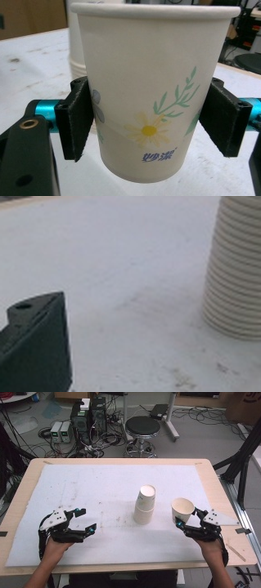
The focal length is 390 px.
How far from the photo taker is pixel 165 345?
0.893ft

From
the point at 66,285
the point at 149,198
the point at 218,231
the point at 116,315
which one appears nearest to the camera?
the point at 218,231

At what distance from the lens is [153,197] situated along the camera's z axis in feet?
1.92

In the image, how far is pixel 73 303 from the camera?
0.31m

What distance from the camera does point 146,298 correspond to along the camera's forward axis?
32.7 cm

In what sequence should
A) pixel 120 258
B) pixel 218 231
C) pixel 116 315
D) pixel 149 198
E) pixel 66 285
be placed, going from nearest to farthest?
pixel 218 231
pixel 116 315
pixel 66 285
pixel 120 258
pixel 149 198

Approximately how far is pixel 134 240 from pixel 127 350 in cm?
19.4

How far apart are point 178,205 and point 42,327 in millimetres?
490

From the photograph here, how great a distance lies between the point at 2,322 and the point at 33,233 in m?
0.17

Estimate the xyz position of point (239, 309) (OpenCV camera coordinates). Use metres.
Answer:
(0.078, 0.011, 0.273)

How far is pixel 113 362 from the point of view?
10.03 inches

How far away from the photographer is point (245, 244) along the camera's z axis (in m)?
0.25

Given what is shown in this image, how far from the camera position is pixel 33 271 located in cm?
35.8

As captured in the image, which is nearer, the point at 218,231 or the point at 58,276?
the point at 218,231

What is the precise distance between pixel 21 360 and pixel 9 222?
0.40m

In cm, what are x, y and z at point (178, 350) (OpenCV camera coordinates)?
(3.4, 3.9, 26.7)

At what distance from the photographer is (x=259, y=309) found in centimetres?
26.9

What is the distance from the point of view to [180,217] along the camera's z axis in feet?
1.69

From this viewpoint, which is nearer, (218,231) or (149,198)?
(218,231)

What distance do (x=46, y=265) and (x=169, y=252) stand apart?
0.12 metres

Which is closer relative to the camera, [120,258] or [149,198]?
[120,258]

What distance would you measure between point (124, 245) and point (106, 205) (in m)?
0.13

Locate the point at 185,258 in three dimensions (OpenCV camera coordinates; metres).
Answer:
(0.058, -0.036, 0.402)
